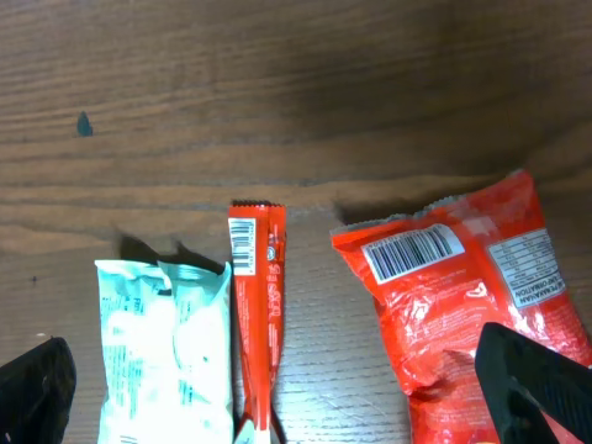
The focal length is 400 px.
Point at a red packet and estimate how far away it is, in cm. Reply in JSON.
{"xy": [257, 221], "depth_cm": 23.0}
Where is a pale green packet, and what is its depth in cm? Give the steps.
Location: (163, 300)
Edge pixels: (104, 353), (228, 351)
Size in pixels = √((228 − 104)² + (353 − 351)²) = 124 px
Actual size ≈ 6.9 cm
Distance = focal length × actual size ÷ size in pixels = 400 × 6.9 ÷ 124 = 22.3 cm
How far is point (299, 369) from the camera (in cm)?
23.2
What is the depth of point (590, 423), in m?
0.06
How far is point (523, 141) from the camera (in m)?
0.22
